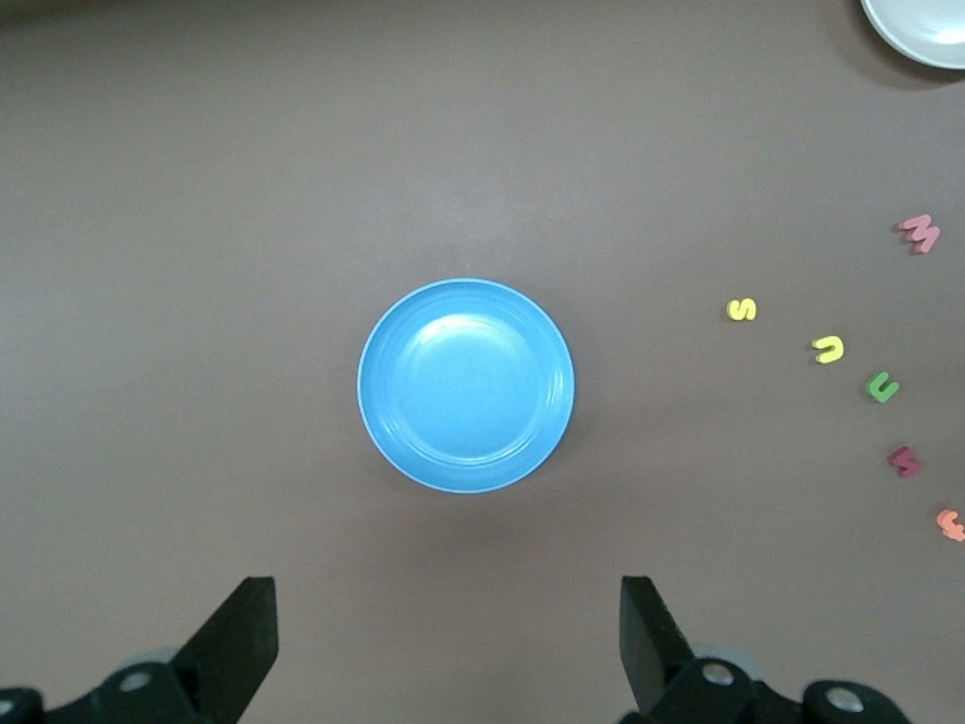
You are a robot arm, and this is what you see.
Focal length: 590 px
How much more must the gripper move forward for its fingers to be level with the blue plate at column 468, row 385 (inches)? Just the number.
15.3

Which direction, up or down in its own view, must the hand go to point right at the blue plate at column 468, row 385?
up

